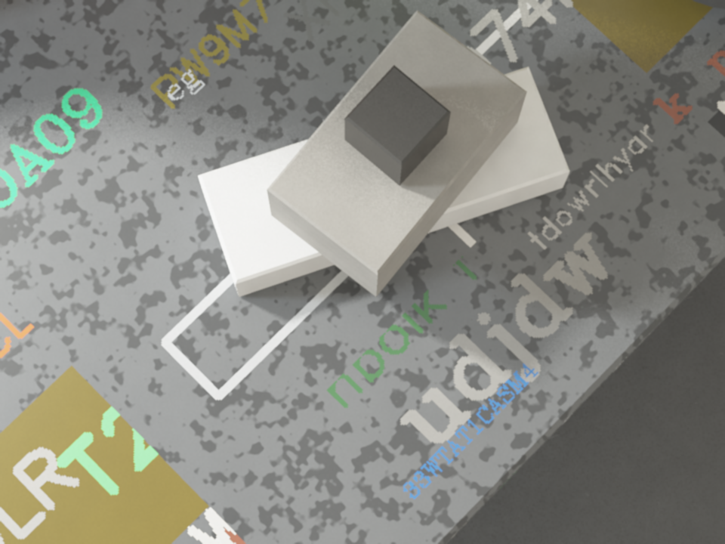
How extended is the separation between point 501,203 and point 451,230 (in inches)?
0.81

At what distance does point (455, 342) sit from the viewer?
577 millimetres

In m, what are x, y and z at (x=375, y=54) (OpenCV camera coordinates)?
(0.005, -0.080, 0.602)

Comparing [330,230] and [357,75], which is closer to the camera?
[330,230]

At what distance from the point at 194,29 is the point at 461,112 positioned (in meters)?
0.121

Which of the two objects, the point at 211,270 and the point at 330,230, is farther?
the point at 211,270

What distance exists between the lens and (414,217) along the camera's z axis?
530 millimetres

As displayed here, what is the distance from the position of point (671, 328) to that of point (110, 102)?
96.2 centimetres

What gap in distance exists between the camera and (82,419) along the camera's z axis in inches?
22.44

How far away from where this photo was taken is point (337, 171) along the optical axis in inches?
21.00

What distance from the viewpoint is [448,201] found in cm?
55.5

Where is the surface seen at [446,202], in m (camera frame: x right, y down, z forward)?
(0.028, -0.023, 0.553)

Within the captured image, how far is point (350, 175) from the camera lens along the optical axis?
0.533m

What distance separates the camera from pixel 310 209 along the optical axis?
530 millimetres

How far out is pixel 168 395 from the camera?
1.877ft

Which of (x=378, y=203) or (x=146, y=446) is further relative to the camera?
(x=146, y=446)

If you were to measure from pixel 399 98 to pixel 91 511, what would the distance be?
0.179m

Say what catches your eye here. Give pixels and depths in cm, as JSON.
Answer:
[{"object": "cube", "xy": [396, 125], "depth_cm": 51.2}]
